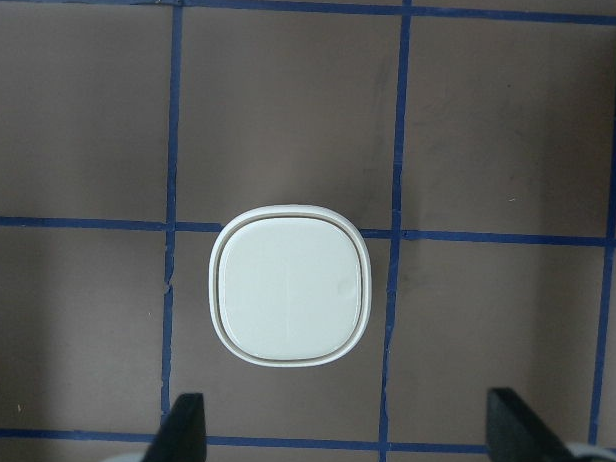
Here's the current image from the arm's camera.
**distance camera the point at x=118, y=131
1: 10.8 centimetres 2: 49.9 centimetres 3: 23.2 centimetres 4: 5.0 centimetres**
2

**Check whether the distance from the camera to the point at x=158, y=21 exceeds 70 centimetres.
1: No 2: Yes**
1

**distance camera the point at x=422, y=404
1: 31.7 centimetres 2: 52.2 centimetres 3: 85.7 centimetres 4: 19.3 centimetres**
2

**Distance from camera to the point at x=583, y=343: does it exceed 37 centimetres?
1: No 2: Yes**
2

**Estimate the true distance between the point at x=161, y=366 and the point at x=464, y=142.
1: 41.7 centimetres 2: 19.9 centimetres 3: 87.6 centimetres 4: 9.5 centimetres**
1

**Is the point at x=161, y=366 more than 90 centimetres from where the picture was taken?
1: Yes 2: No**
2

